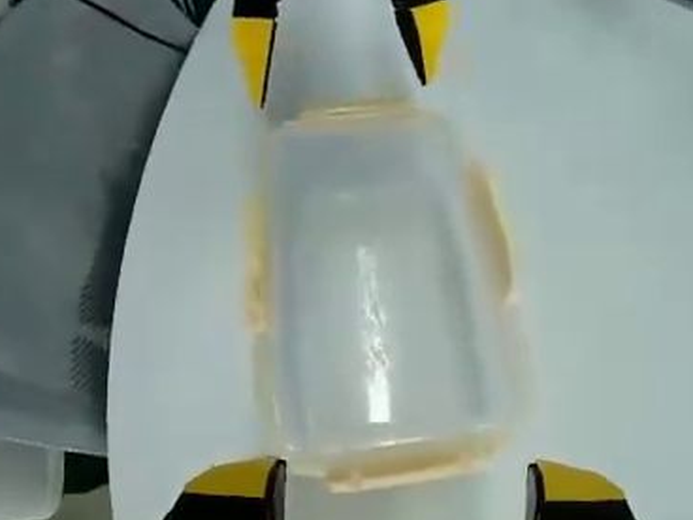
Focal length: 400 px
### Could you work out the distance between the container near 377,308 and pixel 349,144? Roughly is fine.
5in

### Pixel 622,234 is it farther from camera than pixel 629,6?
no

### the depth at the container near 377,308? Roughly is fine.
9in

### the depth at pixel 74,358? Roughly is fine.
9in

### how much farther is pixel 349,144 compared to pixel 328,402
Roughly is fine.
3in

